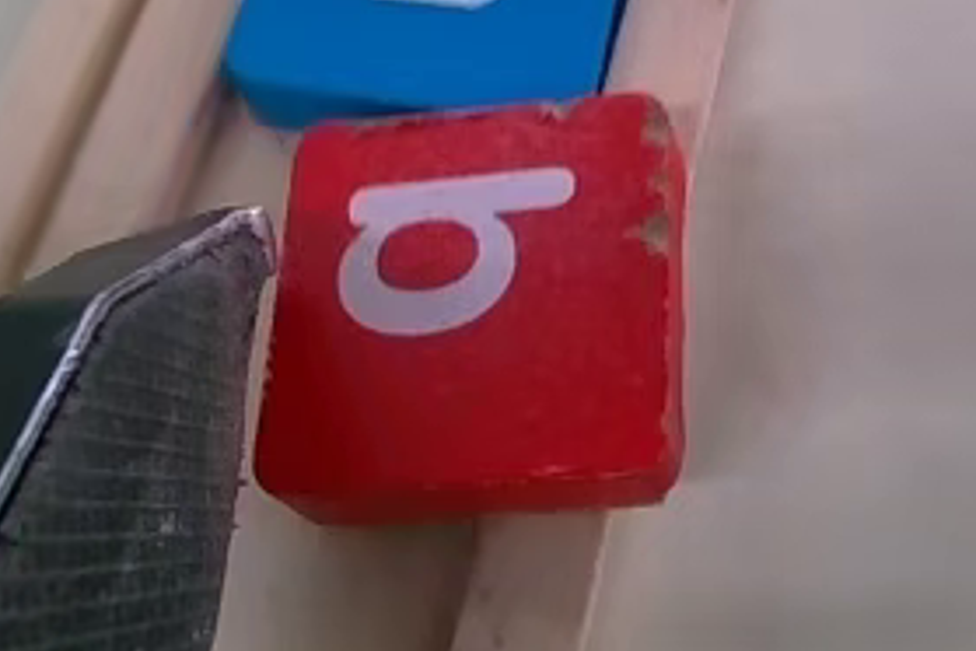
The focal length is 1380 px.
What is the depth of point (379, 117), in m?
0.120
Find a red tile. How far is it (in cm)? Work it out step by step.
Location: (474, 355)
Endpoints: (278, 308), (680, 308)
Size in the image = 680 - 278 = 402 px
True size: about 3.0 cm
Distance from the camera = focal length * true size / size in the image = 1380 * 3.0 / 402 = 10.3 cm
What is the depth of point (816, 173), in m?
0.126
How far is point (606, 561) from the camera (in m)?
0.109
